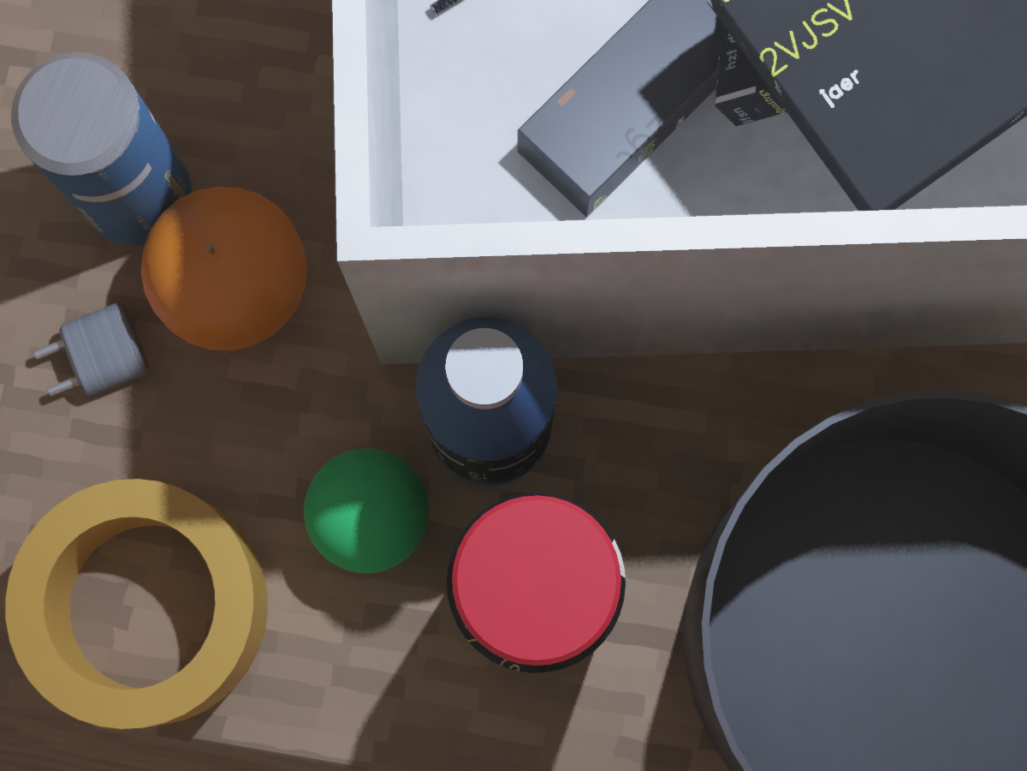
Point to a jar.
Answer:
(536, 582)

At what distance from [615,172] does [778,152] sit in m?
0.09

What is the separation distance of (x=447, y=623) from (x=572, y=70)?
10.80 inches

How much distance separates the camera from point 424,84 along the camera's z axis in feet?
2.94

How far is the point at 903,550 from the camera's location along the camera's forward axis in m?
0.86

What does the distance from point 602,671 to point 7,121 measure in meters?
0.39

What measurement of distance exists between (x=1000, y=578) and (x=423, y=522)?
27.1cm

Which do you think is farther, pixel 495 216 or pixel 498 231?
pixel 495 216

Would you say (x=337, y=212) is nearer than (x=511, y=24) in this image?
Yes

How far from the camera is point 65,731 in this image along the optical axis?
1.61m

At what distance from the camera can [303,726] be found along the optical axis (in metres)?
0.85

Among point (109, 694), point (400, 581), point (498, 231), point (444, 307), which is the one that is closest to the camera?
point (498, 231)

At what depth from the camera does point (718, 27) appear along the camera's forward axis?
860 mm

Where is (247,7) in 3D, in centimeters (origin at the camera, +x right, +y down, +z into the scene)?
(-13.1, -18.7, 90.4)

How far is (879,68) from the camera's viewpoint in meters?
0.74

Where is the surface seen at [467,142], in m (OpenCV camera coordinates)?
(-0.022, -0.118, 0.890)

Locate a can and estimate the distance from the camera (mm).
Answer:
(98,145), 754 mm

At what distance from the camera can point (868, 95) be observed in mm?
737

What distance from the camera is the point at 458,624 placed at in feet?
2.38
